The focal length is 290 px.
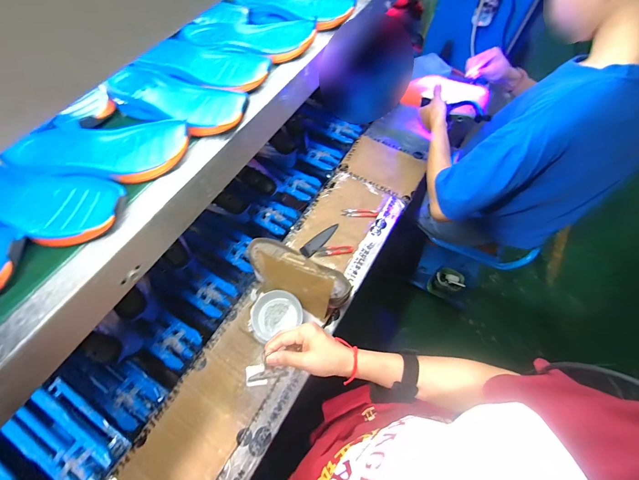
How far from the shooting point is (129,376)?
676 mm

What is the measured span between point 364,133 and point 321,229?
0.413 metres

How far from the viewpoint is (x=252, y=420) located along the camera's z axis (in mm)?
617

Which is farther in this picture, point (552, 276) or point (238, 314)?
point (552, 276)

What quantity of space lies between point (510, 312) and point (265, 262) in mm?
1319

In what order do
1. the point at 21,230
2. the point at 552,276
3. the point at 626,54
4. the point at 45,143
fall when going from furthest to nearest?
the point at 552,276
the point at 626,54
the point at 45,143
the point at 21,230

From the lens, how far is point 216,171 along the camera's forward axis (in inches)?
18.68

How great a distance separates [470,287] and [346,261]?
34.86 inches

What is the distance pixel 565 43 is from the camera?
0.623 meters

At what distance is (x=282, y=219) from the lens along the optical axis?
0.872 m

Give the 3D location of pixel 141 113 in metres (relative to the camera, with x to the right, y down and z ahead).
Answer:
(-0.285, -0.201, 0.466)

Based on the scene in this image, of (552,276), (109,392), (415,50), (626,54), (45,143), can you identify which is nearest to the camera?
(45,143)

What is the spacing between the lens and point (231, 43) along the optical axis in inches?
21.44

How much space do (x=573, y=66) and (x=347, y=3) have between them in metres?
0.463

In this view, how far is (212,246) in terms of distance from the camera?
0.883 meters

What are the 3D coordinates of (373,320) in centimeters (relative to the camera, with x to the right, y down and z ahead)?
(27.6, 41.5, 150.5)

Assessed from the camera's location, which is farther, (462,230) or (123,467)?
(462,230)

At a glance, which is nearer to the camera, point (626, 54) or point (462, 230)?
point (626, 54)

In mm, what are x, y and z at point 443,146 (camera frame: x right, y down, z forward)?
(304, -229, 715)

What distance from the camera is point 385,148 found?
0.953 m

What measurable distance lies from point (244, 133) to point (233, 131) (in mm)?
27

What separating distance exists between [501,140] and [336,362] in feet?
1.751

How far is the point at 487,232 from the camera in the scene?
925 millimetres
